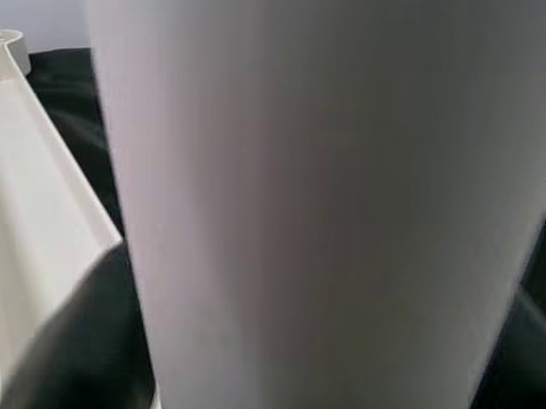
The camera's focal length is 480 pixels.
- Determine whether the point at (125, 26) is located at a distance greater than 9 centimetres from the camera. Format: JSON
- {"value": false}
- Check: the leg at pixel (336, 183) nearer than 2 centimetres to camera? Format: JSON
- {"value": false}
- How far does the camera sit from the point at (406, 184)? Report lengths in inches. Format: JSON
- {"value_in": 1.9}
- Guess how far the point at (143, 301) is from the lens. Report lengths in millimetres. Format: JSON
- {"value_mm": 59}
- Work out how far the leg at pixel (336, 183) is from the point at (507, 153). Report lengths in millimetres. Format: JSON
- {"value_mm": 17}
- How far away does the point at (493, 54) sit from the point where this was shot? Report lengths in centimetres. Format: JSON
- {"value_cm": 4.2}
